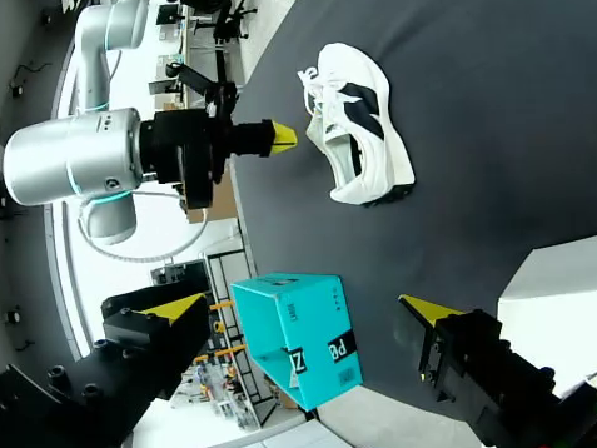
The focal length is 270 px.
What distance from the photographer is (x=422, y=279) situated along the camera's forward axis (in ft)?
1.226

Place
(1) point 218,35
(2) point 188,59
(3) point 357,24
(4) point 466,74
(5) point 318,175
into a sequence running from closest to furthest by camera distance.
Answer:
(4) point 466,74
(3) point 357,24
(5) point 318,175
(1) point 218,35
(2) point 188,59

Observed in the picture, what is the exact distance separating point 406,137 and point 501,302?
0.280 metres

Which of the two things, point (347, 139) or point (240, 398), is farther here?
point (240, 398)

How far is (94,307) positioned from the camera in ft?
7.880

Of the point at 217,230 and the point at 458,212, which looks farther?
the point at 217,230

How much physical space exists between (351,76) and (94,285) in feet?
11.342

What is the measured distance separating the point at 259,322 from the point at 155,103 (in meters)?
3.447

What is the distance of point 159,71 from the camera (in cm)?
311.1

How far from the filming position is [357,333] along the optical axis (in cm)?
54.2

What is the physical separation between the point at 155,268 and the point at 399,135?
3.081 meters

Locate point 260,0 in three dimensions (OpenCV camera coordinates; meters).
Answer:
(-0.464, -2.615, 2.271)

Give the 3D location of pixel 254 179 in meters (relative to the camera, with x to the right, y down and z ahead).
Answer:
(-0.157, -0.157, 0.928)

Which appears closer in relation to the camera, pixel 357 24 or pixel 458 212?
pixel 458 212

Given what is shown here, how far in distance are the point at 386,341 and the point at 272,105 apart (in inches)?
26.44

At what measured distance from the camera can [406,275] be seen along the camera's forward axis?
0.404 meters

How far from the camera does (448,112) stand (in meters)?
0.281

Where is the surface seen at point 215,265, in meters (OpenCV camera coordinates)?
(-1.066, 0.555, 3.289)

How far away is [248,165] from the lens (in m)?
0.966

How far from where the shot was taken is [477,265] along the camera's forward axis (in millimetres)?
286

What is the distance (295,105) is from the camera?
60.1 centimetres

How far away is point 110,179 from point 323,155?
1.375 feet

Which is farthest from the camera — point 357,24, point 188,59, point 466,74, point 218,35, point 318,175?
point 188,59
